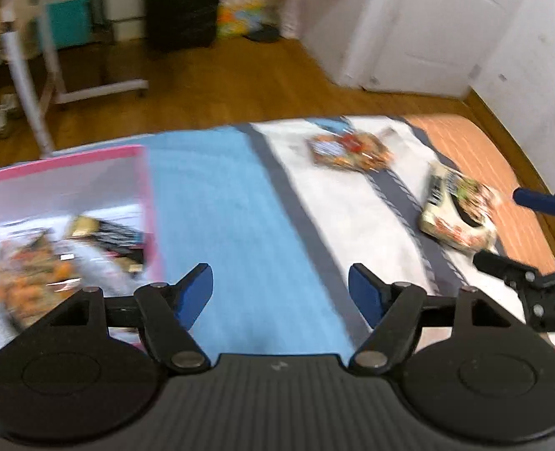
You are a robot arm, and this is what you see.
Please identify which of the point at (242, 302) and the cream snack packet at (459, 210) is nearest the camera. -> point at (242, 302)
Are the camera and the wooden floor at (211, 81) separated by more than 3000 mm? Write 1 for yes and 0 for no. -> 0
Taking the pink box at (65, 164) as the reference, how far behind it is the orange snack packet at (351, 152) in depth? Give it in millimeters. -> 207
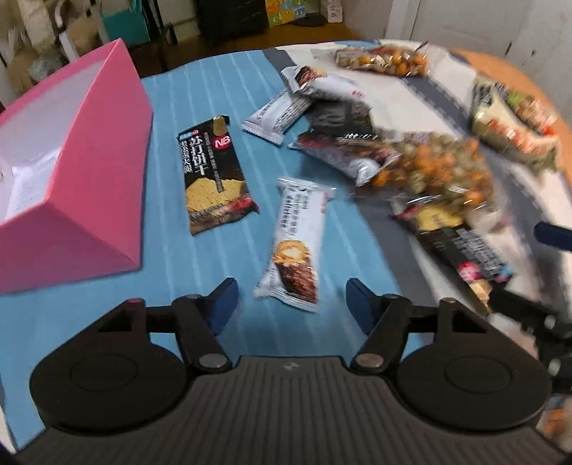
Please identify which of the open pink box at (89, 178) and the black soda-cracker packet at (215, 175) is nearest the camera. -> open pink box
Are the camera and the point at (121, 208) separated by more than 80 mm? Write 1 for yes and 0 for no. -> 1
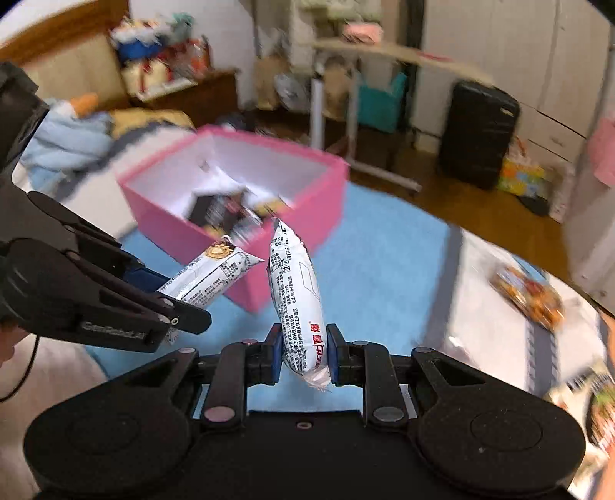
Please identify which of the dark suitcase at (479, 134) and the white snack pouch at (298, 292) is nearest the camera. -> white snack pouch
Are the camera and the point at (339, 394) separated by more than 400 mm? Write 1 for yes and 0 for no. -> 0
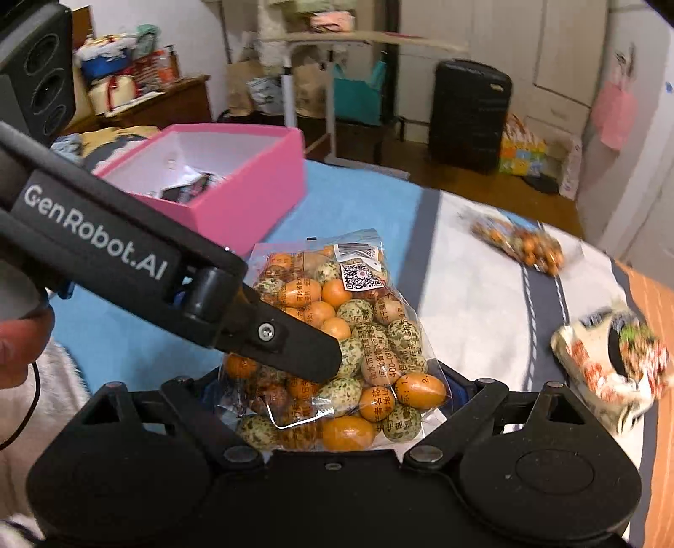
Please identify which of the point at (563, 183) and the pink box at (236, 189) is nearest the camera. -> pink box at (236, 189)
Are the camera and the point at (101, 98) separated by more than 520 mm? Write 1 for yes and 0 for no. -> 1
